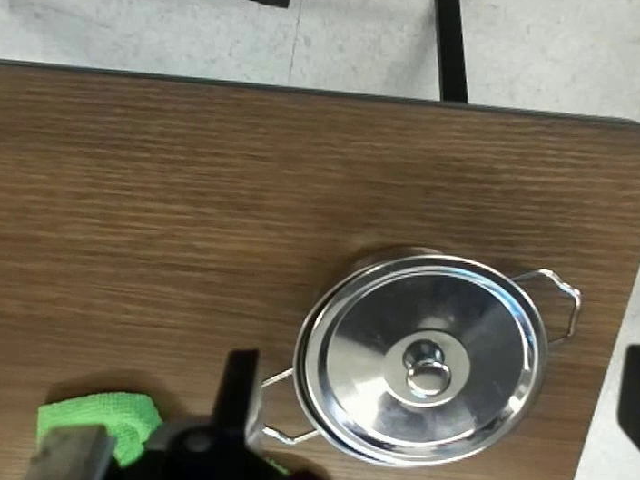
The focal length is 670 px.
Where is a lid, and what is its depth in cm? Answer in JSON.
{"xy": [418, 352], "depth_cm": 29.2}
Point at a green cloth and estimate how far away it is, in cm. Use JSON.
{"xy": [87, 409], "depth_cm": 30.8}
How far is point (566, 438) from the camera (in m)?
0.328
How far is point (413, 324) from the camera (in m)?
0.287
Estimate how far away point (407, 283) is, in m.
0.279
